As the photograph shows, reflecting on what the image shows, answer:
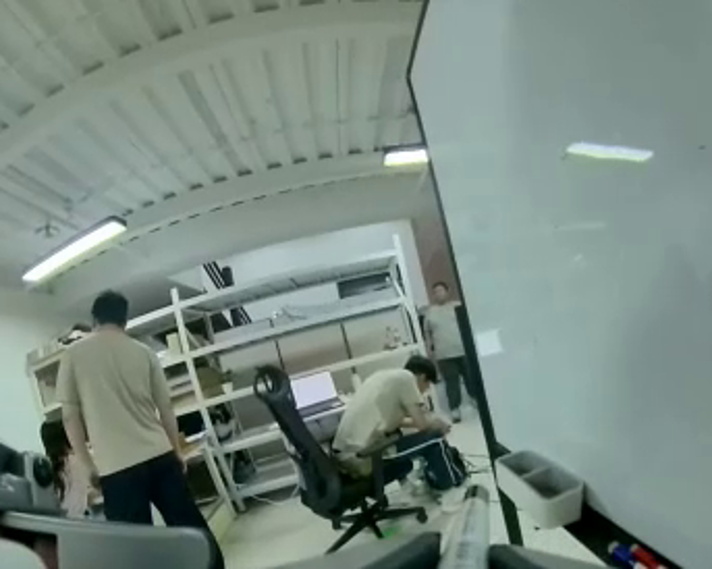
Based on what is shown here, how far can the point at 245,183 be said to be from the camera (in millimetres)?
3314

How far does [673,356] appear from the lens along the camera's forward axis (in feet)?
0.494

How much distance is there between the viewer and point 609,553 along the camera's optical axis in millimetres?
175

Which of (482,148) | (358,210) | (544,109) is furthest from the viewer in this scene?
(358,210)

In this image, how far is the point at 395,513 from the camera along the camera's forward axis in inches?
61.73

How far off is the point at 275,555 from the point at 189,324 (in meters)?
2.582

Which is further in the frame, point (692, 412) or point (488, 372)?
point (488, 372)

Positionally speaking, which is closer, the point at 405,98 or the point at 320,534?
the point at 320,534

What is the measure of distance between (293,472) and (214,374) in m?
1.174

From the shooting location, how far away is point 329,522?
6.216ft

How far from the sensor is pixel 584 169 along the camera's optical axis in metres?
0.236

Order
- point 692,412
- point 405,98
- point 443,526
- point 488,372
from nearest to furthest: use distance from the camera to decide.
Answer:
point 692,412, point 488,372, point 443,526, point 405,98

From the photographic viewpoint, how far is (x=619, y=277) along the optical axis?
0.207 meters

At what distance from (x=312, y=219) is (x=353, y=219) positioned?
45.3 centimetres

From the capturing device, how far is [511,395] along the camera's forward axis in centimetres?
46.7

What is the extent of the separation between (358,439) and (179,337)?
2.134 metres

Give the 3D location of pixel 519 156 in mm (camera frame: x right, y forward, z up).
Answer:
(180, 341, 161)

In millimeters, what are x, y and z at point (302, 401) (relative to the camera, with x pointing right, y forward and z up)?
(-458, 2435, -892)

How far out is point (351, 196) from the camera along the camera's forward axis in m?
3.718

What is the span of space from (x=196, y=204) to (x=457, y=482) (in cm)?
345.0

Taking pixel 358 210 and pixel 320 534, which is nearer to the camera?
pixel 320 534

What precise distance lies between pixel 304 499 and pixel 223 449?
149.0 cm

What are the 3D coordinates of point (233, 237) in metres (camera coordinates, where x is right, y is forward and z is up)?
(-1.353, 3.698, 0.538)
